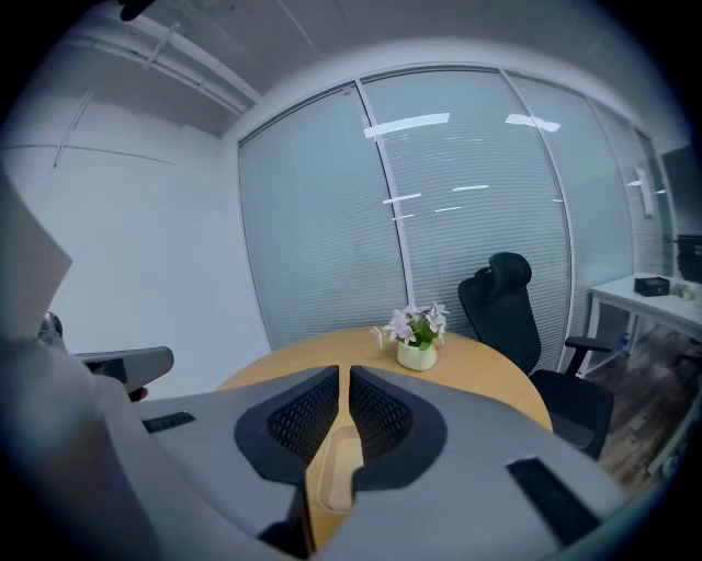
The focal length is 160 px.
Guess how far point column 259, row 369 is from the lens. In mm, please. 575
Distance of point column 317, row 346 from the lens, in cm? 74.4
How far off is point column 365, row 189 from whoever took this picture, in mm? 826
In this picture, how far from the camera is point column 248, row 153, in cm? 98.5
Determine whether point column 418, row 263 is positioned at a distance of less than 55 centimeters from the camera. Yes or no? No.
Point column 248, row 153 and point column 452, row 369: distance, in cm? 177.0
